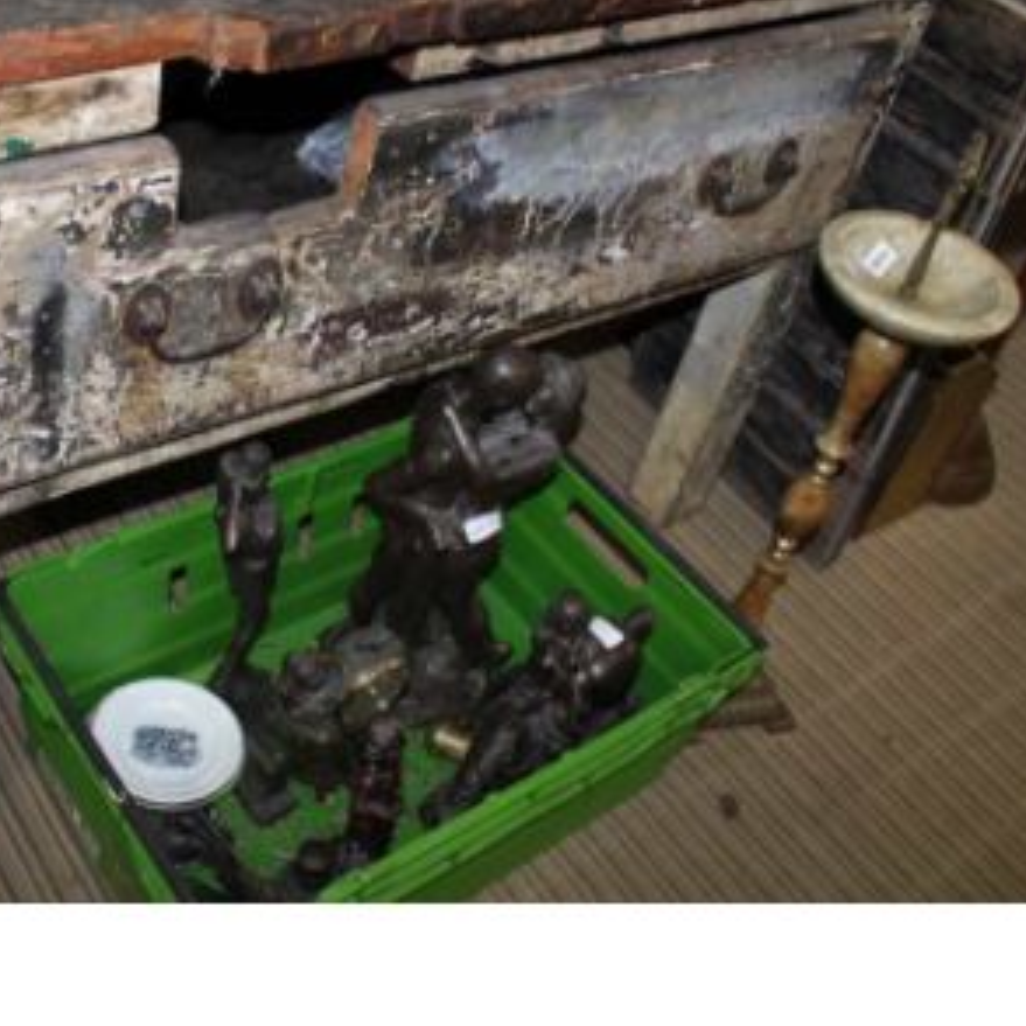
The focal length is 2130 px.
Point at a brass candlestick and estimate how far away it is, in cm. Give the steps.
Location: (894, 320)
Opposite edges: (747, 618), (982, 141)
Size in the image = sqrt((982 - 747)^2 + (618 - 141)^2) = 532 px
True size: about 44.3 cm
Depth = focal length * true size / size in the image = 2130 * 44.3 / 532 = 177.4 cm
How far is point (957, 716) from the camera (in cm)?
203.3
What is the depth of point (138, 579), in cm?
185.9
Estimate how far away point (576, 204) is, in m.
1.662
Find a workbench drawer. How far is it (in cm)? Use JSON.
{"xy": [386, 246], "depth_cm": 156.8}
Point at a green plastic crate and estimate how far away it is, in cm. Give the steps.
Location: (323, 558)
Opposite edges: (8, 663), (758, 663)
Size in the image = 758 - 8 = 750 px
True size: about 66.1 cm
Depth = focal length * true size / size in the image = 2130 * 66.1 / 750 = 187.7 cm
